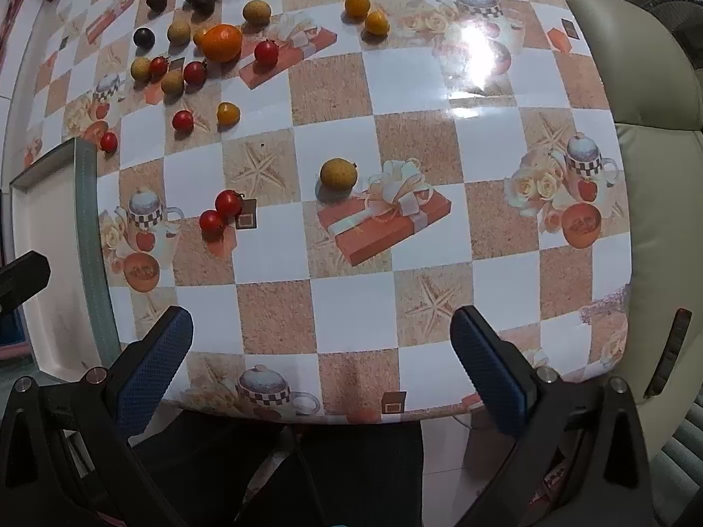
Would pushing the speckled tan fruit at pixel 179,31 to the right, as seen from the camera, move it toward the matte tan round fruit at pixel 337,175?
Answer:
Yes.
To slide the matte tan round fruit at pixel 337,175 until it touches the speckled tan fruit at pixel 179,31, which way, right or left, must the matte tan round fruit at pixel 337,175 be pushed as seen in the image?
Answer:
Left.
